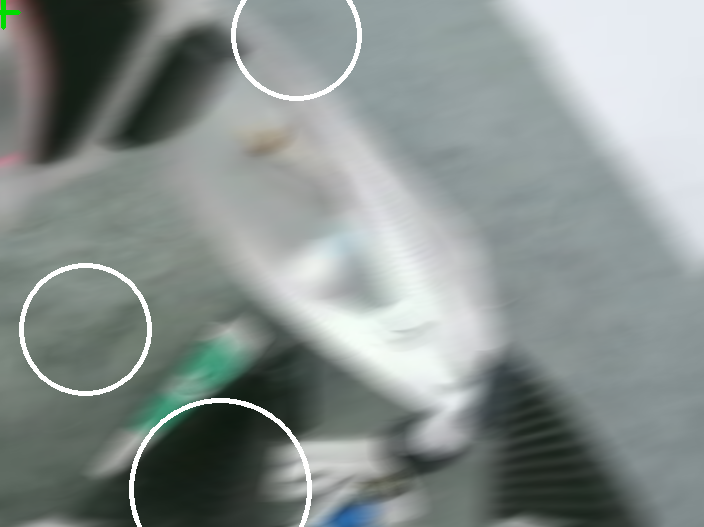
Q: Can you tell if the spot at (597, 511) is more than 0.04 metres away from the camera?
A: Yes.
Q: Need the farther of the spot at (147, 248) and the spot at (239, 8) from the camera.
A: The spot at (239, 8).
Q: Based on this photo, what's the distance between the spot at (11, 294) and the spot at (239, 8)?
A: 0.277 metres.
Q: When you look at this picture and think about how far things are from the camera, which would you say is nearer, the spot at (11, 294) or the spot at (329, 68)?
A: The spot at (11, 294).
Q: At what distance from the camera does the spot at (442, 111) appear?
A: 0.456 metres.
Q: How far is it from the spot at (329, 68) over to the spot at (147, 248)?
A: 0.229 metres.
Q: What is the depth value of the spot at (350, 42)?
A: 0.451 metres.
